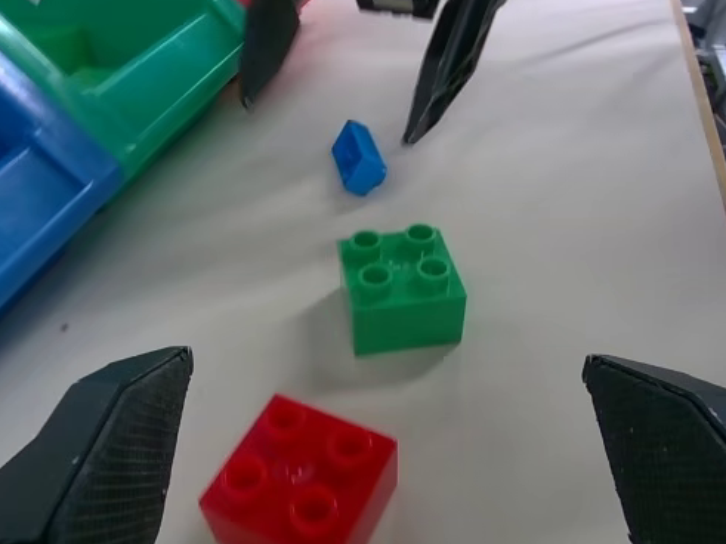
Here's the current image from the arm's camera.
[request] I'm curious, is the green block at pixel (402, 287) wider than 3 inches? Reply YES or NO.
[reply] NO
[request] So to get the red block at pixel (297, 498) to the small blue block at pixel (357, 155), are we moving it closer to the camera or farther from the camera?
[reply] Farther
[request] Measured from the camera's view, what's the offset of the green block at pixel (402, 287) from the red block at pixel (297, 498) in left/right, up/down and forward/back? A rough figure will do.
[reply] 1 inch right / 2 inches up / 2 inches forward
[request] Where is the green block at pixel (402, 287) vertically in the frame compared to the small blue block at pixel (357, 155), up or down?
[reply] Down
